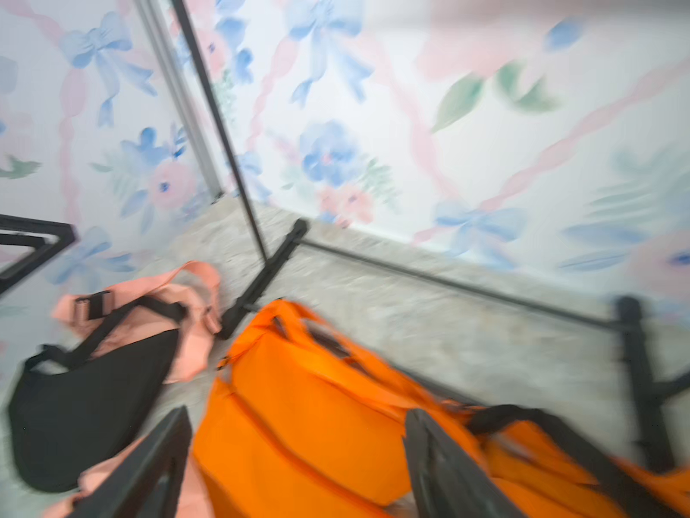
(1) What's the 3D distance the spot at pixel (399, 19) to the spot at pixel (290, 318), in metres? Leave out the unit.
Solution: 0.446
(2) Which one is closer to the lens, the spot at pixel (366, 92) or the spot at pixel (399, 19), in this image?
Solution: spot at pixel (399, 19)
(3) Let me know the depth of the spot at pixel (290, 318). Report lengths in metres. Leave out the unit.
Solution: 0.461
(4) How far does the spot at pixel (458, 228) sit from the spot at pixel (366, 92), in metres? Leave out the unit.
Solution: 0.291
